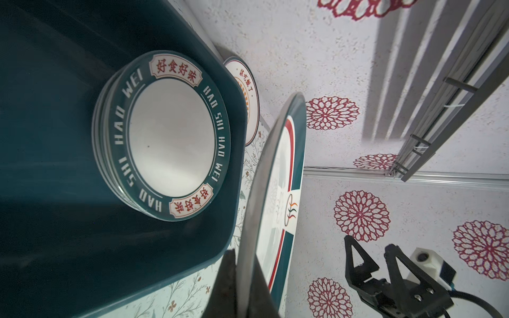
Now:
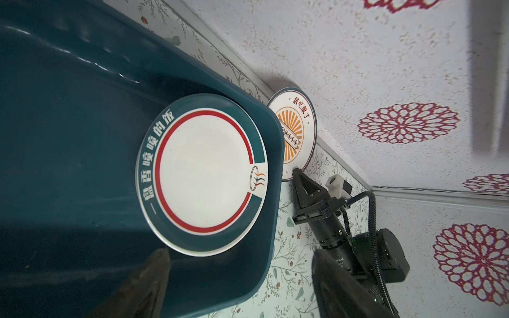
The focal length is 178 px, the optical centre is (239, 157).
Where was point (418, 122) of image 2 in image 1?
[336, 113]
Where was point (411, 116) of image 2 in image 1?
[332, 107]
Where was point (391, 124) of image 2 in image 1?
[318, 113]
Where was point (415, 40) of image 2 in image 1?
[344, 44]
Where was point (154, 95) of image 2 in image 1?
[108, 38]
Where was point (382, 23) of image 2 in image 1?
[327, 24]
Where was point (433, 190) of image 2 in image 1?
[335, 168]
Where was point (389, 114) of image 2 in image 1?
[318, 104]
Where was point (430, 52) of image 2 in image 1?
[351, 57]
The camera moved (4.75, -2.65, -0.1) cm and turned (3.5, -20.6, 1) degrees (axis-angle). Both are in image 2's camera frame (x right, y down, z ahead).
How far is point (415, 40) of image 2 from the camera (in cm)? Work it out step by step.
In image 1: (344, 44)
Lens distortion: small, but non-square pixels can throw off triangulation
Estimated depth ≈ 25.0 cm
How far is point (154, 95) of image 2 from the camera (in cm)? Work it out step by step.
In image 1: (108, 38)
Lens distortion: small, but non-square pixels can throw off triangulation
Estimated depth ≈ 23.2 cm
